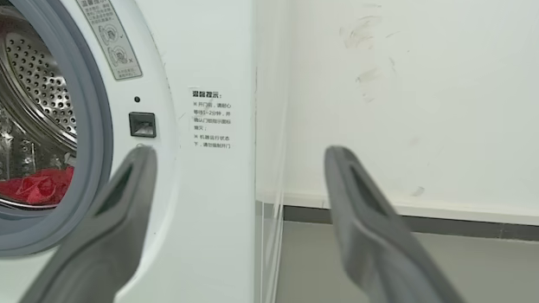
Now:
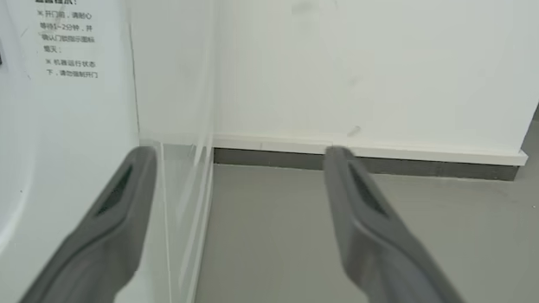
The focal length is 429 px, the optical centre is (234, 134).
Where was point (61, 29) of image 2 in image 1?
[208, 114]
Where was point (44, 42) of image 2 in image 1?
[195, 123]
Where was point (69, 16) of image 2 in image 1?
[215, 106]
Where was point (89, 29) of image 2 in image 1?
[228, 114]
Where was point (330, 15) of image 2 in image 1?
[391, 84]
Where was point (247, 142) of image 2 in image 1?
[313, 200]
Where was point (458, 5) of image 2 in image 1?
[514, 74]
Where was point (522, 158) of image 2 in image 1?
out of view
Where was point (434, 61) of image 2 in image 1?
[495, 126]
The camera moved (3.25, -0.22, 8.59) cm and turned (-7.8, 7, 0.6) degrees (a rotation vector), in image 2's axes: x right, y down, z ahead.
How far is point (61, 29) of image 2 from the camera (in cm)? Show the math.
Match in image 1: (208, 114)
Lens distortion: small
Corrected for the turn = (208, 114) rotated by (7.8, -7, -0.6) degrees = (153, 54)
Disparity in x = 153 − 61 = 92 px
Pixels from centre = 153 − 234 = -81 px
Depth = (focal length × move right − pixels from centre × move ahead) / disparity = (429 × 3.25 − (-81) × 8.59) / 92 = (1394.25 − (-695.79)) / 92 = 2090.04 / 92 = 22.7 cm
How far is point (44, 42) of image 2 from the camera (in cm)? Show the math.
Match in image 1: (195, 123)
Lens distortion: small
Corrected for the turn = (195, 123) rotated by (7.8, -7, -0.6) degrees = (140, 64)
Disparity in x = 140 − 44 = 96 px
Pixels from centre = 140 − 234 = -94 px
Depth = (focal length × move right − pixels from centre × move ahead) / disparity = (429 × 3.25 − (-94) × 8.59) / 96 = (1394.25 − (-807.46)) / 96 = 2201.71 / 96 = 22.9 cm
